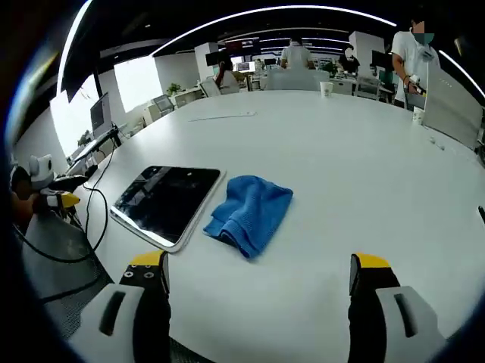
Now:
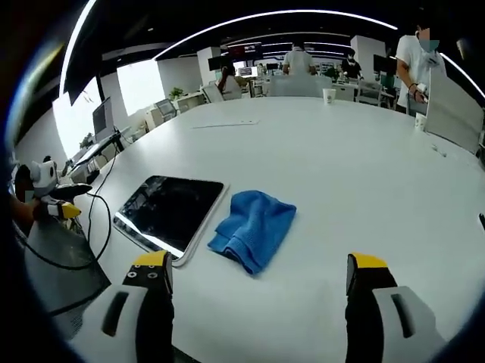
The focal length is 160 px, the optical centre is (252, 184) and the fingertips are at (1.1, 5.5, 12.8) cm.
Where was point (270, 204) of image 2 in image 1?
[266, 188]
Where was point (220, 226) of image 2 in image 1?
[216, 211]
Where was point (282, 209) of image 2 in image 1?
[278, 193]
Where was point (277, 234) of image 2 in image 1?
[274, 218]
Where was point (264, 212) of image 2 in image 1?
[260, 196]
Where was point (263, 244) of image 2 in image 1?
[259, 228]
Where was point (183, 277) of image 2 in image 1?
[178, 264]
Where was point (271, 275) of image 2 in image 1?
[269, 260]
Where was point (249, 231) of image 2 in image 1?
[245, 213]
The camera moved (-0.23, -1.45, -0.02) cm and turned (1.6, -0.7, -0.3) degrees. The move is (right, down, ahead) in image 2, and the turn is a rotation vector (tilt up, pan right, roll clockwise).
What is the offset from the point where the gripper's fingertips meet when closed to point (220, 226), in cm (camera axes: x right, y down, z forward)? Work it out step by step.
Match in image 1: (216, 211)
Lens distortion: too large to triangulate
Depth ≈ 19.4 cm
Right of the camera ≈ -4.1 cm
Down from the camera ≈ 5.4 cm
Offset = (right, down, depth) − fingertips = (-4.1, 5.4, 19.4) − (1.1, 5.5, 12.8) = (-5.2, -0.1, 6.6) cm
Between the fingers? no
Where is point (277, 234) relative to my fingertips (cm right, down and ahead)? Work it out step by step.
Match in image 1: (274, 218)
Lens distortion: too large to triangulate
Depth ≈ 17.5 cm
Right of the camera ≈ 2.9 cm
Down from the camera ≈ 5.8 cm
Offset = (right, down, depth) − fingertips = (2.9, 5.8, 17.5) − (1.1, 5.5, 12.8) = (1.8, 0.3, 4.7) cm
Between the fingers? no
